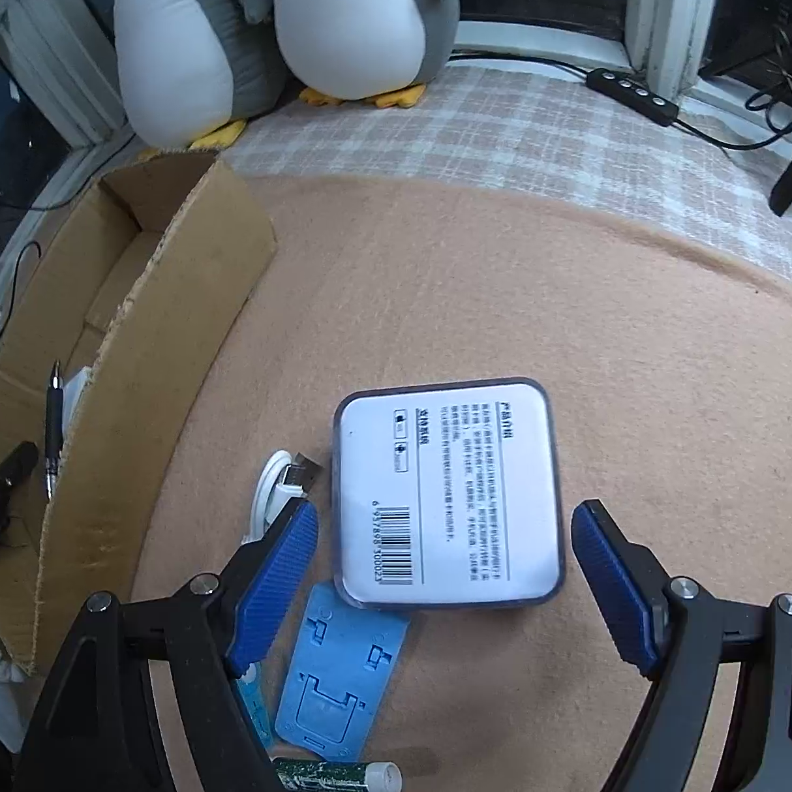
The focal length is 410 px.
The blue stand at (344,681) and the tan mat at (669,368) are 6.8 inches apart.
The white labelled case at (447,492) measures 2.7 inches across.
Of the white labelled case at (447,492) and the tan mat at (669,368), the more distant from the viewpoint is the tan mat.
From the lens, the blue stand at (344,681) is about 4.6 inches away.
